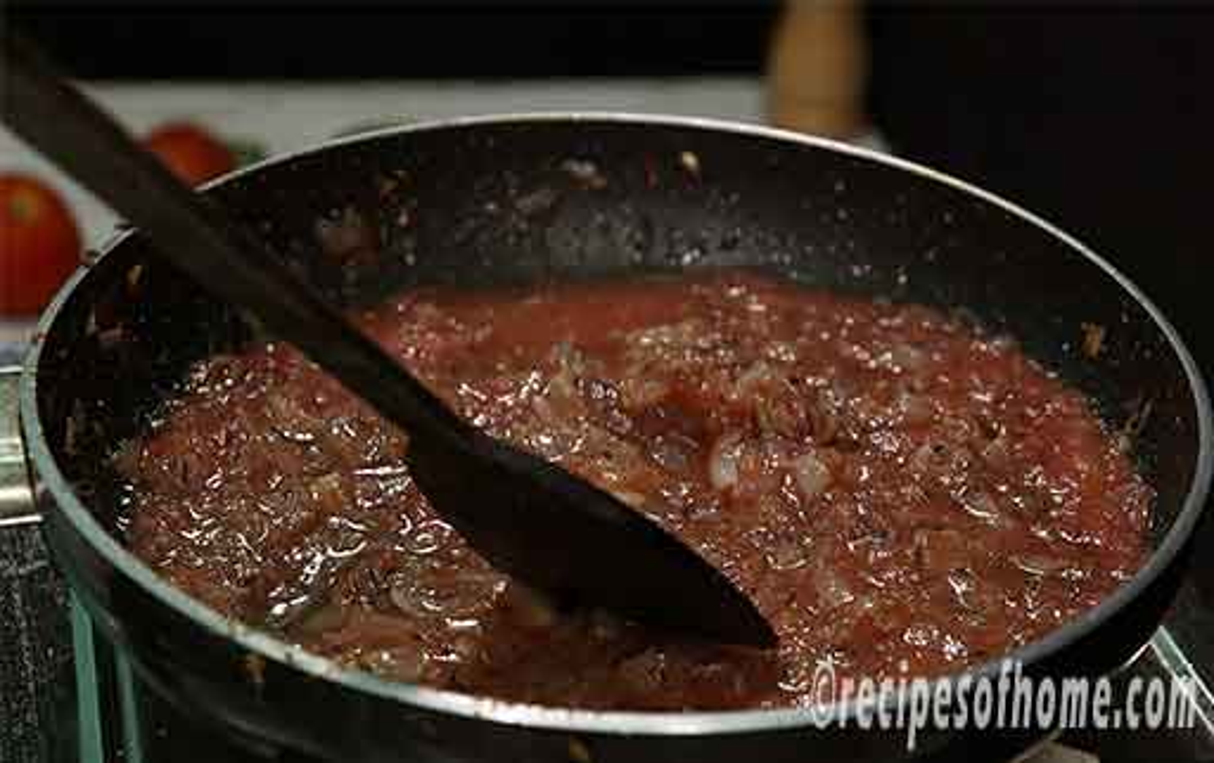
(1) Quick one: depth of the fresh red tomato near (190, 152)? Use a full sentence.
Solution: The z-distance from the camera to the fresh red tomato near (190, 152) is 1.33 metres.
